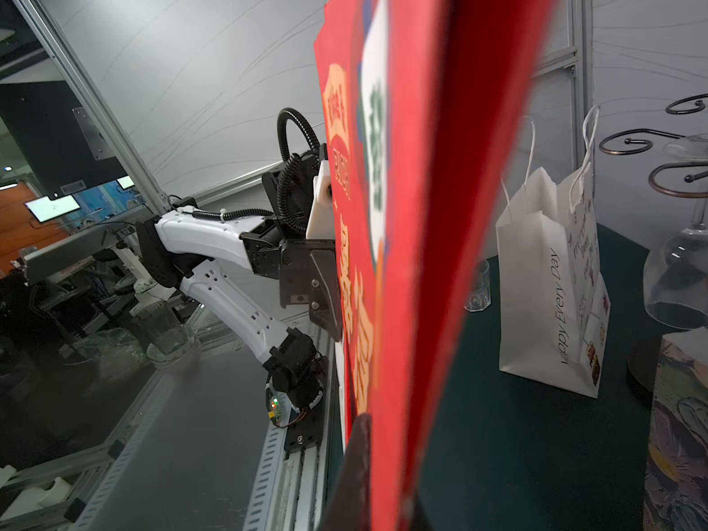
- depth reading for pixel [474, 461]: 42.9 cm
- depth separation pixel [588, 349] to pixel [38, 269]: 32.8 cm
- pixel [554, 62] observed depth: 63.7 cm
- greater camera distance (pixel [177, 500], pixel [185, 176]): pixel [185, 176]
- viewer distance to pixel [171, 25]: 61.8 cm
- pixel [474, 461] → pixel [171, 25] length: 91.3 cm
